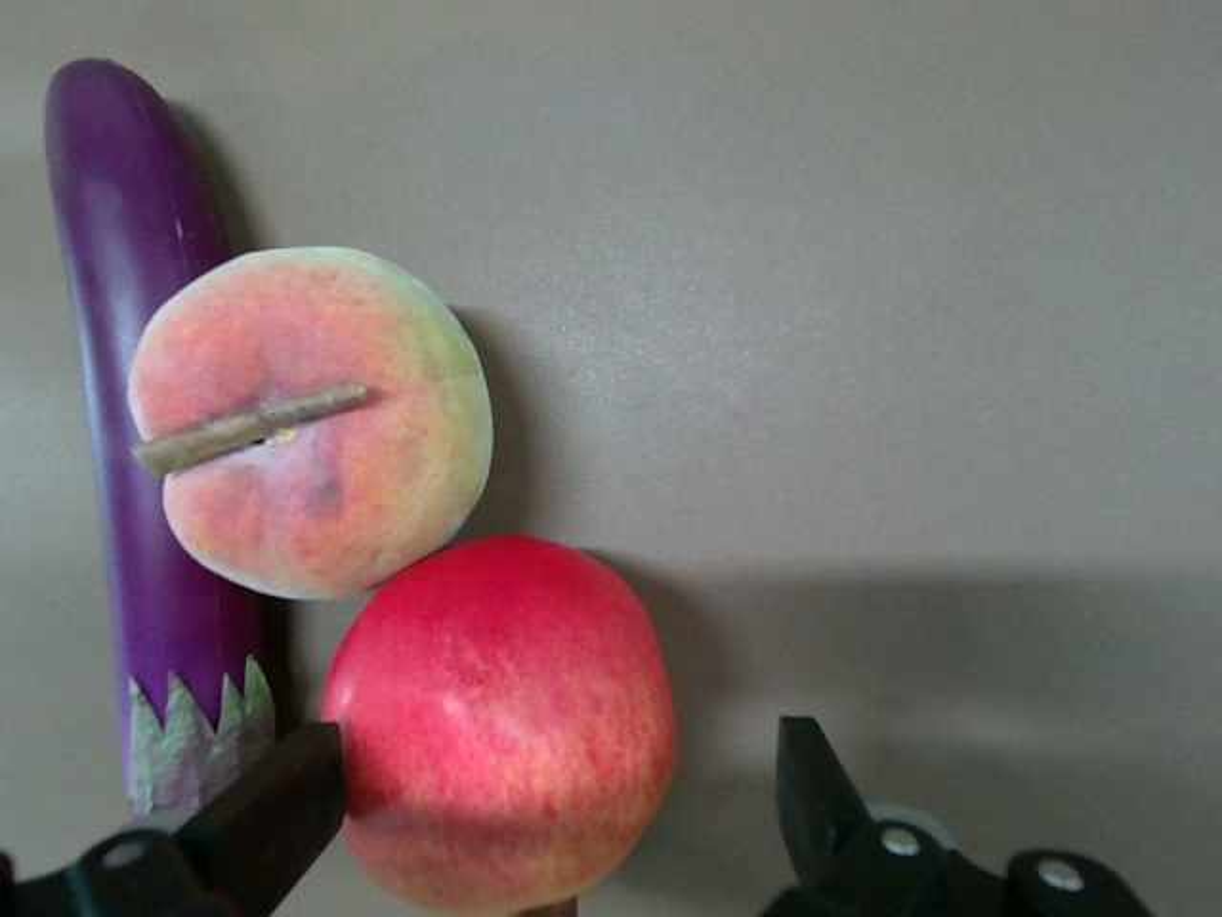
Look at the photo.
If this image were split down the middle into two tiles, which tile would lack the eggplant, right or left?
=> right
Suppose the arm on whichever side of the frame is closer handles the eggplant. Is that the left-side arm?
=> yes
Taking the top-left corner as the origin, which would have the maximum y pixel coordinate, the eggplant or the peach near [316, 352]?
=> the peach
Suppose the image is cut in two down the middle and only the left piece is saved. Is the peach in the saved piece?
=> yes
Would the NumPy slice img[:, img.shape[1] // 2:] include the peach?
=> no
